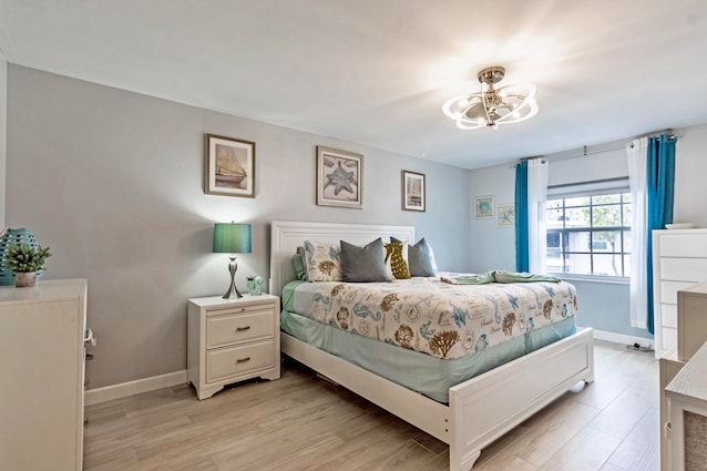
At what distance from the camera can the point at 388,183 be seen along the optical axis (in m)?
4.34

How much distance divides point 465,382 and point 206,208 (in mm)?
2448

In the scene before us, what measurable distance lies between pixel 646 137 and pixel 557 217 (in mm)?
1297

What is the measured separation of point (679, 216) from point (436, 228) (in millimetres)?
2602

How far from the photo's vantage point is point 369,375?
216cm

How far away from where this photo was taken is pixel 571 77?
2387mm

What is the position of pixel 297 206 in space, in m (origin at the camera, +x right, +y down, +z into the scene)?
(-0.59, -0.30, 3.54)

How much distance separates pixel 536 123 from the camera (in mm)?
3370

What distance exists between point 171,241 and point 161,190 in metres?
0.42

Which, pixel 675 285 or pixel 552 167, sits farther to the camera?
pixel 552 167

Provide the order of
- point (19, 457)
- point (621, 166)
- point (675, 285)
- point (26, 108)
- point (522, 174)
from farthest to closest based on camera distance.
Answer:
point (522, 174)
point (621, 166)
point (675, 285)
point (26, 108)
point (19, 457)

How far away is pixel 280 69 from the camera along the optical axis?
2.31 meters

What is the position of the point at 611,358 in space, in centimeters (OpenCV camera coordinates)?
(257, 123, 335)

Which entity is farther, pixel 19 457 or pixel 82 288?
pixel 82 288

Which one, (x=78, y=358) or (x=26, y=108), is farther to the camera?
(x=26, y=108)

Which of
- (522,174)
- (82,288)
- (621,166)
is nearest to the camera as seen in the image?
(82,288)

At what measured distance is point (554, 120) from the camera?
10.7ft

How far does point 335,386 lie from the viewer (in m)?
2.75

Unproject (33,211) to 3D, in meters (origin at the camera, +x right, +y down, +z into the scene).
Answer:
(-2.15, -0.16, 2.26)

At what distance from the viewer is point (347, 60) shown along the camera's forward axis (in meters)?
2.19

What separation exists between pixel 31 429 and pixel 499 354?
224 cm

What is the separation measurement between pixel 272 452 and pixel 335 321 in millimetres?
910

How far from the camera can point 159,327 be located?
106 inches
